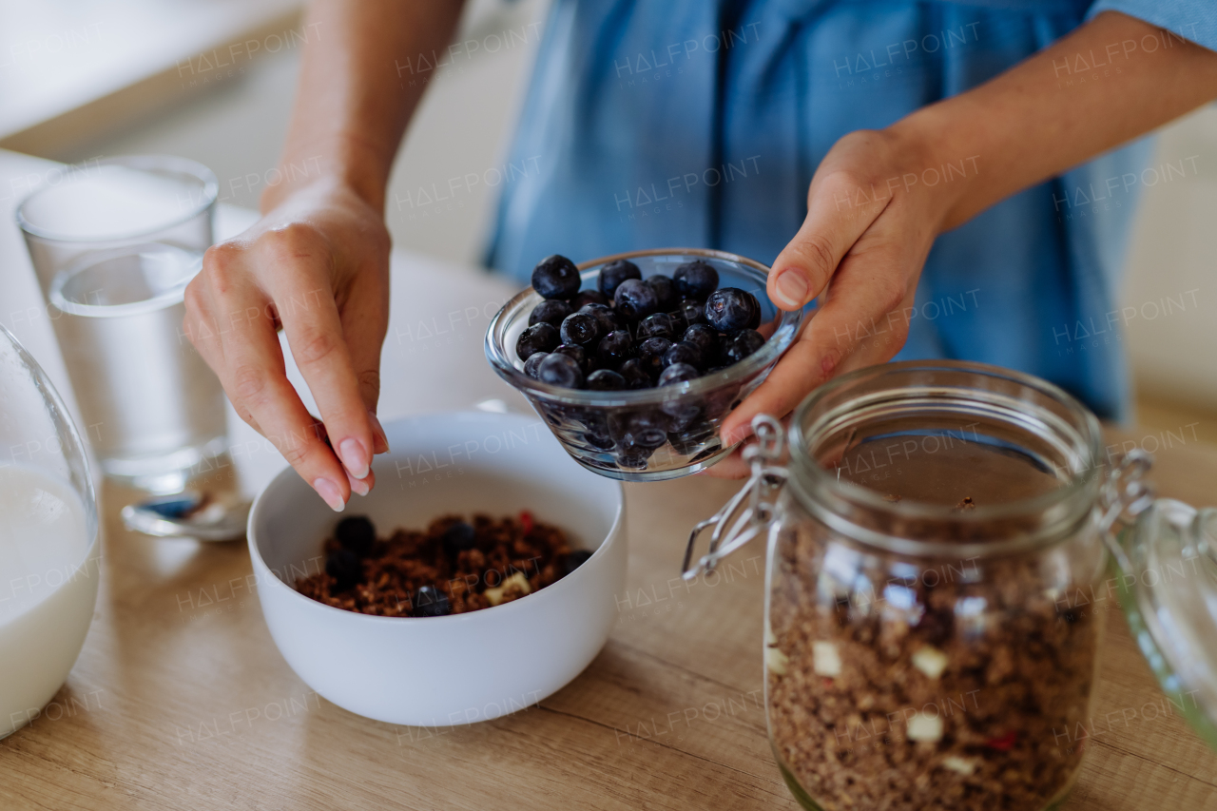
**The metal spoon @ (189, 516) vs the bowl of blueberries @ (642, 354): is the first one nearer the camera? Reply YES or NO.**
NO.

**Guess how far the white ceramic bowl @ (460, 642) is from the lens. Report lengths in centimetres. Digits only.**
51.0

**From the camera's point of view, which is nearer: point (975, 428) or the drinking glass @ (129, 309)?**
point (975, 428)

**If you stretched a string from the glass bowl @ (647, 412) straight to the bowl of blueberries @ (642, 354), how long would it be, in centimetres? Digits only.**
3.8

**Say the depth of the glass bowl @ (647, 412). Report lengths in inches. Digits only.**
19.9

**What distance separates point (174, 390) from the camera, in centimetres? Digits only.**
69.5

